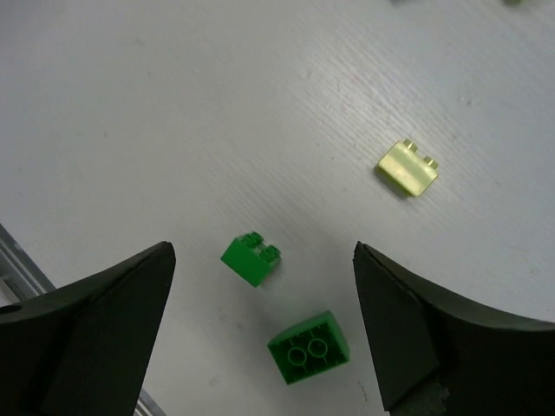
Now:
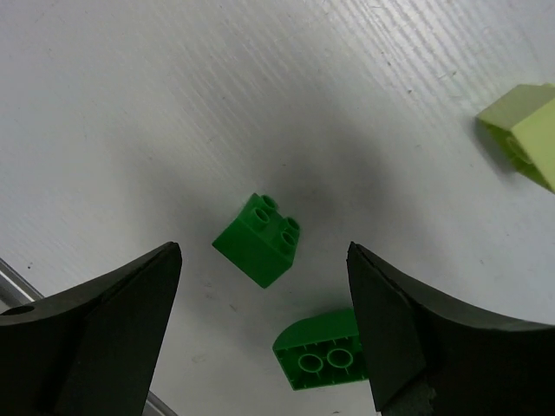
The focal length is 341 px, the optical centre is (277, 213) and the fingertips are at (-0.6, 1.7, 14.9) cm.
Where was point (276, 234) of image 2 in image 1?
[261, 250]
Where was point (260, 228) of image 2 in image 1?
[251, 246]
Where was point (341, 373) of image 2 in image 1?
[321, 363]
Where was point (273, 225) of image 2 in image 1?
[260, 248]
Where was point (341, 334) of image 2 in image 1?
[315, 324]
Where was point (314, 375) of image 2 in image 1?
[301, 368]
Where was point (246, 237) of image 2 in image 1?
[241, 250]
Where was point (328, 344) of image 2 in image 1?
[307, 336]
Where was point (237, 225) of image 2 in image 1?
[235, 244]
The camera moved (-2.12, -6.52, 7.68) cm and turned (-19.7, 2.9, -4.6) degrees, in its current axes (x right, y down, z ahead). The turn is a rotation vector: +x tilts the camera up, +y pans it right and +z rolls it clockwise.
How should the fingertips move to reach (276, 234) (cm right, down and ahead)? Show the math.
Same point in image 1: (261, 250)
Lens distortion: small
Without the rotation = (261, 250) rotated by (19.7, -2.9, 4.6) degrees = (245, 129)
Parallax in y = 129 - 234 = -105 px
Pixels from centre = 129 - 213 = -84 px
Depth = (focal length * move down - pixels from centre * move ahead) / parallax = (341 * (-6.52) - (-84) * 7.68) / (-105) = (-2223.32 - (-645.12)) / (-105) = -1578.2 / (-105) = 15.0 cm
Right of the camera = (x - centre x) * depth / focal length = (276 - 277) * 15.0 / 341 = 0.0 cm
Down from the camera = (y - centre y) * depth / focal length = (234 - 213) * 15.0 / 341 = 0.9 cm
Offset = (right, down, depth) - fingertips = (0.0, 0.9, 15.0) - (-0.6, 1.7, 14.9) = (0.6, -0.8, 0.1) cm
Is that point where the fingertips would close? maybe
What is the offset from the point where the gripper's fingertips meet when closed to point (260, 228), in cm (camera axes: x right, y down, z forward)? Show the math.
Same point in image 1: (251, 246)
Lens distortion: small
Without the rotation = (251, 246) rotated by (19.7, -2.9, 4.6) degrees = (235, 124)
Parallax in y = 124 - 228 = -104 px
Pixels from centre = 124 - 213 = -89 px
Depth = (focal length * move down - pixels from centre * move ahead) / parallax = (341 * (-6.52) - (-89) * 7.68) / (-104) = (-2223.32 - (-683.52)) / (-104) = -1539.8 / (-104) = 14.8 cm
Right of the camera = (x - centre x) * depth / focal length = (260 - 277) * 14.8 / 341 = -0.7 cm
Down from the camera = (y - centre y) * depth / focal length = (228 - 213) * 14.8 / 341 = 0.7 cm
Offset = (right, down, depth) - fingertips = (-0.7, 0.7, 14.8) - (-0.6, 1.7, 14.9) = (-0.1, -1.0, -0.1) cm
Is that point where the fingertips would close? maybe
